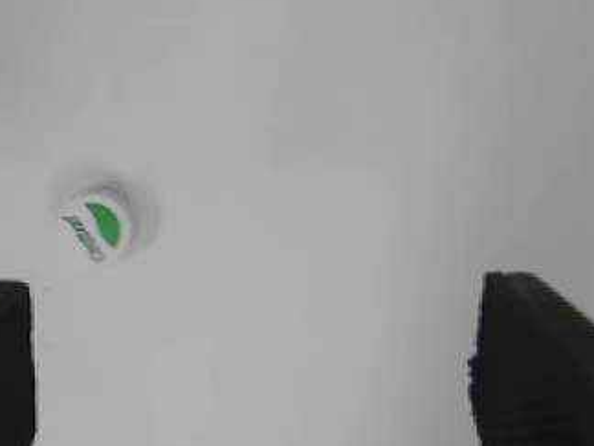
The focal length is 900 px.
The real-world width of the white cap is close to 2.4cm.
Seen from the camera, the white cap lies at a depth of 36.1cm.
